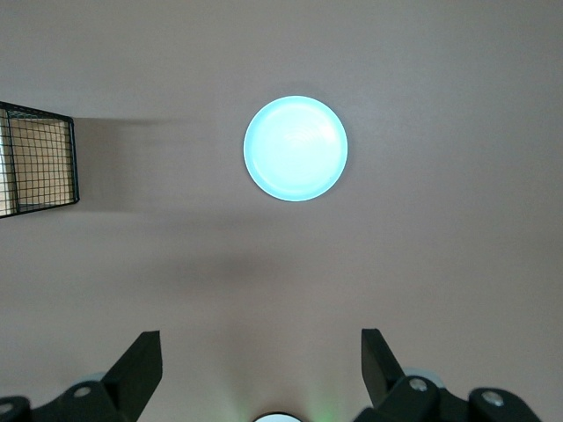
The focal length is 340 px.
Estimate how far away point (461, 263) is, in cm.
64.6
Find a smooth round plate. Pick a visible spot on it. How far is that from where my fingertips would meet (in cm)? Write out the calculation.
Where the fingertips would meet: at (261, 336), depth ≈ 16.4 cm
Smooth round plate: at (296, 144), depth ≈ 61.5 cm
Ahead = object depth - fingertip depth = 61.5 - 16.4 = 45.1 cm
Right of the fingertips ≈ 3.3 cm
Down from the fingertips ≈ -18.2 cm
Straight-line distance = √(ahead² + right² + down²) = √(45.1² + 3.3² + (-18.2)²) = 48.7 cm
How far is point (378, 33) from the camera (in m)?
0.584
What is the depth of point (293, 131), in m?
0.611
